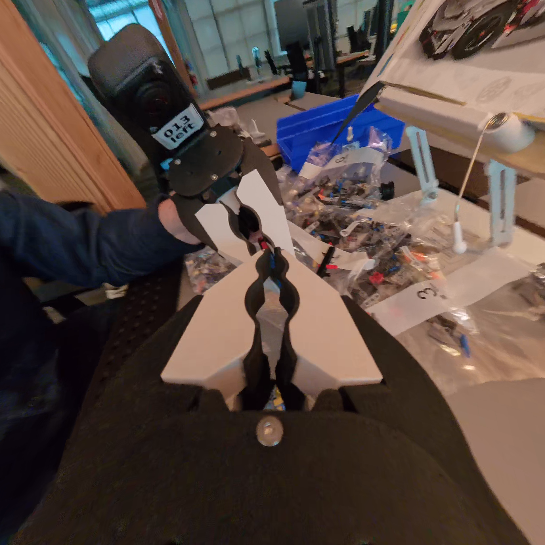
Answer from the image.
Distance of pixel (511,53) from the lens? (Unit: centimeters) A rough figure will do. Write numbers in words.
Seventeen centimetres.
Could you estimate how far pixel (44,94) is from the camera? (Unit: centimeters) A rough figure will do. Write numbers in words.
Fifty-three centimetres.
Looking at this photo, what's the depth of pixel (247,23)? (Unit: centimeters) A rough figure will do. Write numbers in words.
Four hundred ninety-six centimetres.
